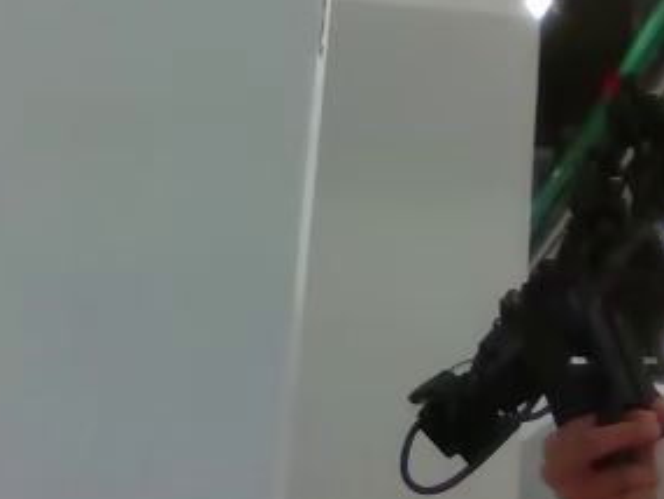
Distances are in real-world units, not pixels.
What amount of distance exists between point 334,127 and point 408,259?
22.4 cm

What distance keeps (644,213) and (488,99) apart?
2.542 feet

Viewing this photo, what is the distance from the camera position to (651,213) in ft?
4.38

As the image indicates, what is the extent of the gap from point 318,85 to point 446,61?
1.20m

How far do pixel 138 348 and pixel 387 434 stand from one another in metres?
1.11

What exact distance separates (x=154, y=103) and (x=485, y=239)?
1.17 metres

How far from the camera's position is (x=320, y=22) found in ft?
3.06

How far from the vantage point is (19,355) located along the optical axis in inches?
33.60

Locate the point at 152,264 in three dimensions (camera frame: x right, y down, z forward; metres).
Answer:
(-0.111, 0.010, 0.879)

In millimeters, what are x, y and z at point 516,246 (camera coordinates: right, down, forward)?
(253, -5, 2024)

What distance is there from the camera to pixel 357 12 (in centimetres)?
211.8

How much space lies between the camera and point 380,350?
197.2 cm

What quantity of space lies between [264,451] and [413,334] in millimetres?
1134

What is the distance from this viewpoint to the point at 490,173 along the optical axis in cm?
205.3

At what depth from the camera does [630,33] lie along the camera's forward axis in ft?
18.47

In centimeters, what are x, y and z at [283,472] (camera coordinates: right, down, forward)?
(-2.9, 13.4, 85.7)

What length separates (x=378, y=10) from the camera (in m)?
2.12

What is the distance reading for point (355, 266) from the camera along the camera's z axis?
6.578 feet
